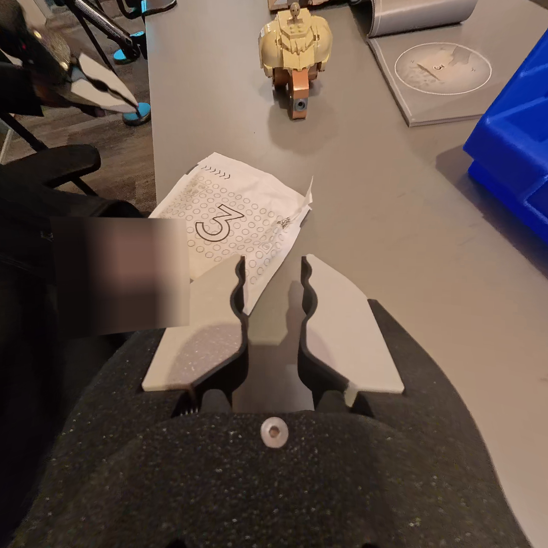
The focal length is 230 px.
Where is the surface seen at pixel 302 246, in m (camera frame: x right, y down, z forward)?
(0.025, -0.025, 0.205)

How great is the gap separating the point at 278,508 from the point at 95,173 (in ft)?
6.601

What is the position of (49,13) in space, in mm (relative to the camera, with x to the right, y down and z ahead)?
(-2838, -3293, 2910)

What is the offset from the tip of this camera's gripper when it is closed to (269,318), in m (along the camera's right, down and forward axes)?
(-0.003, 0.045, 0.037)

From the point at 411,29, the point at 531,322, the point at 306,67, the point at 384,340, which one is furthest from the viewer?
the point at 411,29

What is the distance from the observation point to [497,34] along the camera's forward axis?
0.305 metres

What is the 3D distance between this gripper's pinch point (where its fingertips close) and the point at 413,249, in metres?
0.128

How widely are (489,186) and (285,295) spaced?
20.4 centimetres

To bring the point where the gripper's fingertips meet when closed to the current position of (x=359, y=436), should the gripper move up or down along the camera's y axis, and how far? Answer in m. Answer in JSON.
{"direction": "down", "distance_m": 0.044}

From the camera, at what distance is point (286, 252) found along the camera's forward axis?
204mm

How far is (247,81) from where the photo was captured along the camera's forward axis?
0.319m

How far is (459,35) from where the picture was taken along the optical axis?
12.10 inches

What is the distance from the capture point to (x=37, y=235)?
0.667 ft

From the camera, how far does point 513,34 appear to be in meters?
0.301

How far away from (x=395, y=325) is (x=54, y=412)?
9.63 inches

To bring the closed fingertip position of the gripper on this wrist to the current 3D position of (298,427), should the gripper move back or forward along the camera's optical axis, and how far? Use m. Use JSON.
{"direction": "back", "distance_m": 0.094}

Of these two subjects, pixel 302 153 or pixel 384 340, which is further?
pixel 302 153

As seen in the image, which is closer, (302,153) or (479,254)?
(479,254)

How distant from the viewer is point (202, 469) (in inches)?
1.74

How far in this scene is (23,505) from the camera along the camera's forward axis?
15.4cm

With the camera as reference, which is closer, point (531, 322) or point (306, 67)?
point (531, 322)

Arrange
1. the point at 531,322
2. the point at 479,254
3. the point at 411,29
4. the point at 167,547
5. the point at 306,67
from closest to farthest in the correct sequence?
the point at 167,547, the point at 531,322, the point at 479,254, the point at 306,67, the point at 411,29

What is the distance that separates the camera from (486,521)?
4.2 centimetres

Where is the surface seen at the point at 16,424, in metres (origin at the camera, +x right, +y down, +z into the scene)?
(-0.173, 0.102, 0.155)

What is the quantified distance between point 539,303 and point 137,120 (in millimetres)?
2230

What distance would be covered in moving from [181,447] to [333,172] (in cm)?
24.8

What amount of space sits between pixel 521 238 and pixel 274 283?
205 mm
